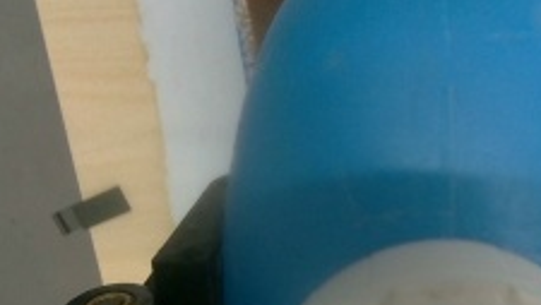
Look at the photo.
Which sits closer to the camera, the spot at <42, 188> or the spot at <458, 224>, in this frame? spot at <458, 224>
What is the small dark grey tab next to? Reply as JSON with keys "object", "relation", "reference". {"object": "small dark grey tab", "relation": "next to", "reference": "black angular part"}
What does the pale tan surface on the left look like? light wood
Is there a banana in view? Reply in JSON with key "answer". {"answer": "no"}
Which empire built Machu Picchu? The Inca Empire
